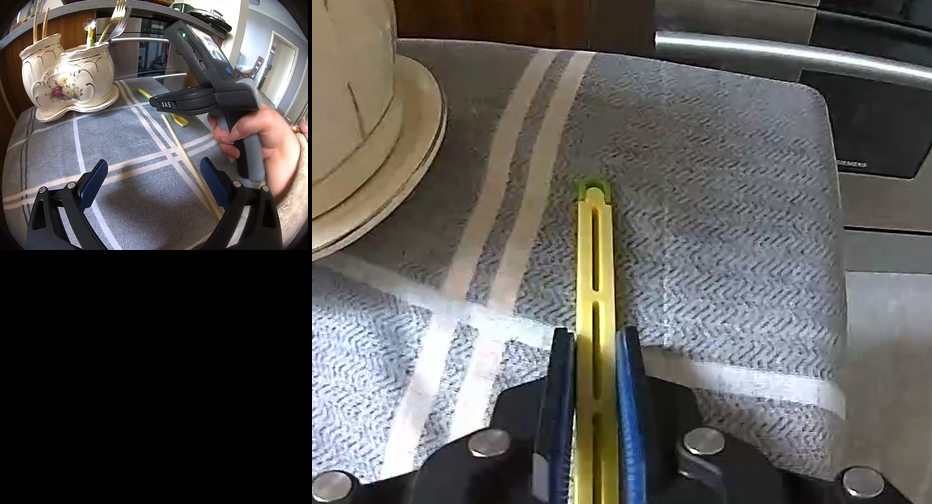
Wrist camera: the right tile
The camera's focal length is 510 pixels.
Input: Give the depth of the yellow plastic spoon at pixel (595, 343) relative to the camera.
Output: That's 12.8 centimeters.
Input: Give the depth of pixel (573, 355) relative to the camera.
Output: That's 11.4 centimeters.
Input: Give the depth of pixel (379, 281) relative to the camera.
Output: That's 14.2 centimeters.
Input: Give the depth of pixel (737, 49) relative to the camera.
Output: That's 39.5 centimeters.
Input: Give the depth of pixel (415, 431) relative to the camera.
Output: That's 11.7 centimeters.
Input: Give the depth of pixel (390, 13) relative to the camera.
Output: That's 11.8 centimeters.
